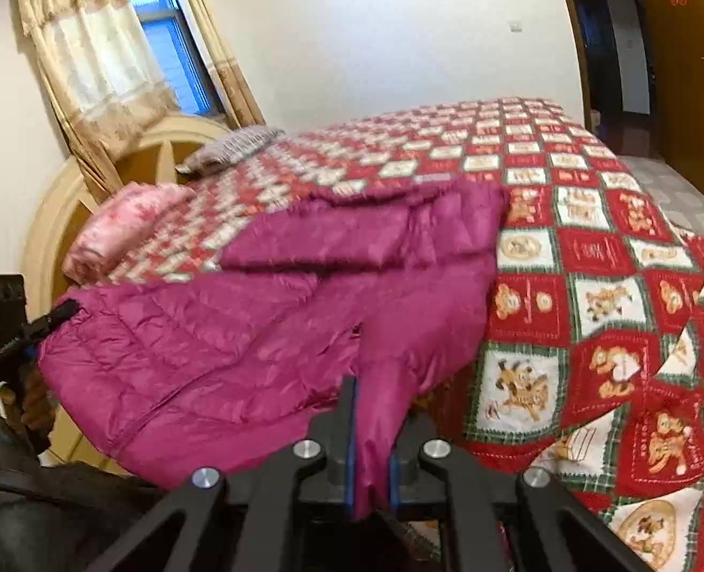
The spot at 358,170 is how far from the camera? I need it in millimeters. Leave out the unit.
740
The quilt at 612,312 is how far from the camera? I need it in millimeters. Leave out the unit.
224
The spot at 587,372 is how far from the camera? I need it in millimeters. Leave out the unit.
194
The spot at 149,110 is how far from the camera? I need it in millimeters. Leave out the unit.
1313
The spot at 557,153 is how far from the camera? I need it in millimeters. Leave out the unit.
535
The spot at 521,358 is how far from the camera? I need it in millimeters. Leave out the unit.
250
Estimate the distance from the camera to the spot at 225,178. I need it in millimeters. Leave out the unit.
1269
